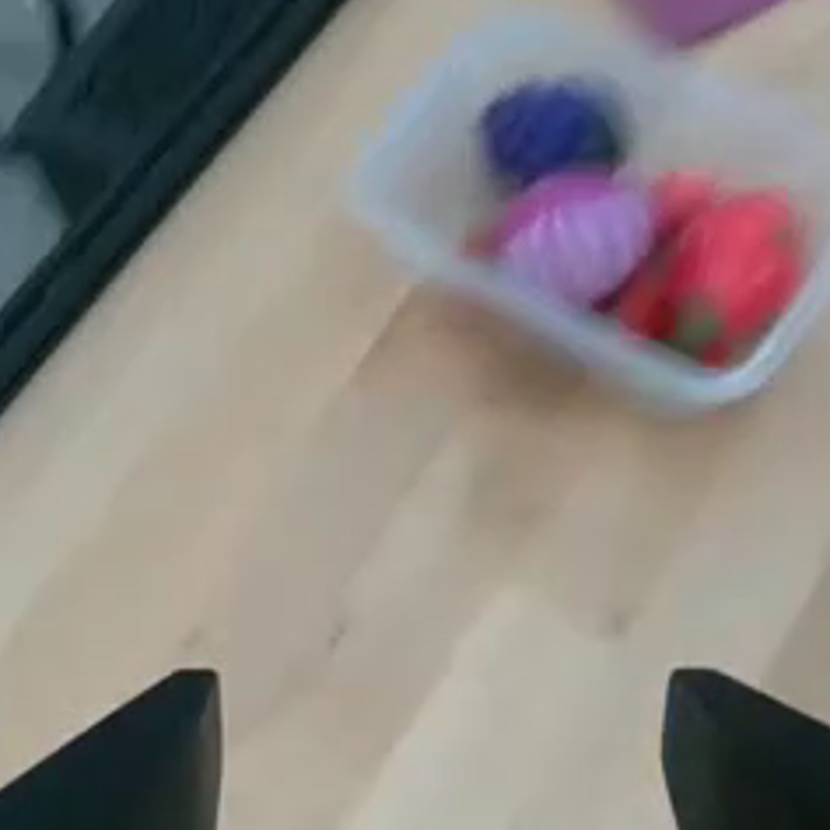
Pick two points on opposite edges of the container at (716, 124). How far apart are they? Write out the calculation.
Physical span ≈ 17.3 cm
Opposite edges: (421, 82), (822, 313)
Span in pixels = √((822 − 421)² + (313 − 82)²) = 463 px
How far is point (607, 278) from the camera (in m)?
0.40
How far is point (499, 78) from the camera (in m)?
0.45
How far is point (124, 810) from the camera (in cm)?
7.4
